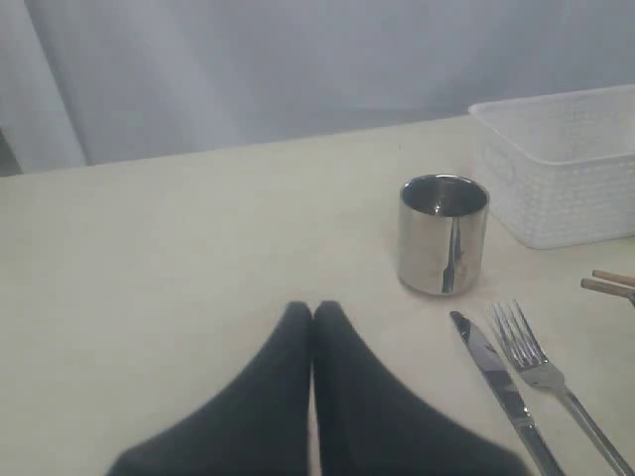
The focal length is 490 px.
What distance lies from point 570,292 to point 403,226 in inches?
5.71

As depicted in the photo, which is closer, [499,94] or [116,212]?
[116,212]

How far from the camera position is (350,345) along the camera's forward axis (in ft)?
0.307

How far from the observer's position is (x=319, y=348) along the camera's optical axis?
0.093m

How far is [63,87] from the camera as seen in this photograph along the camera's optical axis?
27.55 inches

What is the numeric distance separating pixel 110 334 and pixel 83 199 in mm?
260

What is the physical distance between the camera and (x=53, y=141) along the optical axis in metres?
0.721

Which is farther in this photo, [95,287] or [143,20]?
[143,20]

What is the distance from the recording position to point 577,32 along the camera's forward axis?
2.464ft

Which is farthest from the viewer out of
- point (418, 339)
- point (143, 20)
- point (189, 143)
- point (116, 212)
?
point (189, 143)

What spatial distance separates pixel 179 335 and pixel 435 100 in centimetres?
57.1

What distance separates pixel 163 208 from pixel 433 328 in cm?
33.9

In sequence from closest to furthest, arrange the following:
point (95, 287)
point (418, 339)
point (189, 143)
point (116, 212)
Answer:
point (418, 339) → point (95, 287) → point (116, 212) → point (189, 143)

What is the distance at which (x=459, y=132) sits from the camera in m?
0.687

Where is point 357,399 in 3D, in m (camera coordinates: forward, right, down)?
(0.073, 0.006, 0.027)

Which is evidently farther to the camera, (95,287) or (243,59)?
(243,59)

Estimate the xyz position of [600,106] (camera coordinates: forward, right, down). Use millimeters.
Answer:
(526, 304, -117)

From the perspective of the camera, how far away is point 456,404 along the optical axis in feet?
1.040

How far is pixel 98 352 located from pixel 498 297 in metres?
0.318

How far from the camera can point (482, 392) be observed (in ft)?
1.057

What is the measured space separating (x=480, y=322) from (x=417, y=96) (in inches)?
19.23

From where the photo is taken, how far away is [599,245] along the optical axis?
0.442 meters

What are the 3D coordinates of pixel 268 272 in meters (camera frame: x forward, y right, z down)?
(0.445, -0.043, 0.051)
